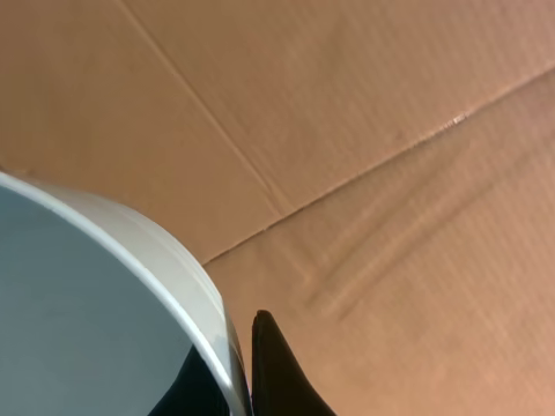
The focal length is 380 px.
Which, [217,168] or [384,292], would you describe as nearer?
[217,168]

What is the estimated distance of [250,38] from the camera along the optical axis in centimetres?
22.7

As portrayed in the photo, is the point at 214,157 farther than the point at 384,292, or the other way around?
the point at 384,292

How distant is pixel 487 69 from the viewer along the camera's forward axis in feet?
0.749

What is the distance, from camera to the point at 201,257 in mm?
308

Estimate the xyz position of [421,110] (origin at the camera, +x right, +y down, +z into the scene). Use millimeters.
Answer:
(89, -61, 241)

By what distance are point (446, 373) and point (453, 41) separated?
0.281 meters

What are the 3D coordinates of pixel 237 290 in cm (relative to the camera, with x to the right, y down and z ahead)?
(-3.5, 7.1, 32.2)

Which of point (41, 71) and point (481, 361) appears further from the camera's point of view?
point (481, 361)

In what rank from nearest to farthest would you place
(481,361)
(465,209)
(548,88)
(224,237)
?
1. (548,88)
2. (465,209)
3. (224,237)
4. (481,361)

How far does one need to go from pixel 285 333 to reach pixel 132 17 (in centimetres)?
27.8

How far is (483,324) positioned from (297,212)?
181mm

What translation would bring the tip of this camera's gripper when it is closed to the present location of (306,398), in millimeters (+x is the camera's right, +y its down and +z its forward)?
(13, -6, -39)

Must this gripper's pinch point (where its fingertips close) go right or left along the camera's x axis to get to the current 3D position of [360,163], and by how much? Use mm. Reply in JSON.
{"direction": "right", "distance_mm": 64}

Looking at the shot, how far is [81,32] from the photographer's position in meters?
0.231

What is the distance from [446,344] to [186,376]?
1.074 ft

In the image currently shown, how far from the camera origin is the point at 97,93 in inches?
9.80

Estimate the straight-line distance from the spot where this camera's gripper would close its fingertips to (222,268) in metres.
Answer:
0.221

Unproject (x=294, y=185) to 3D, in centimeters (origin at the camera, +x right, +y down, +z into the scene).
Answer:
(1.1, -1.6, 27.1)

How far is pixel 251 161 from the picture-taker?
0.265m

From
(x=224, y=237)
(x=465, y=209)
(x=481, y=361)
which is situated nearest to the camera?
(x=465, y=209)

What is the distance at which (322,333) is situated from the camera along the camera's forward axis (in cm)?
33.8

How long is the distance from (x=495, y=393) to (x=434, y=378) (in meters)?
0.057

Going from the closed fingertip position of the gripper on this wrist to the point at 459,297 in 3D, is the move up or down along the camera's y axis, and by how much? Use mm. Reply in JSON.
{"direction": "down", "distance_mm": 36}

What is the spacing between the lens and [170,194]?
282 mm

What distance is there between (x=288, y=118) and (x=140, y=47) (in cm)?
10.6

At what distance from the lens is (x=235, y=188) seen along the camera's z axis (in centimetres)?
27.6
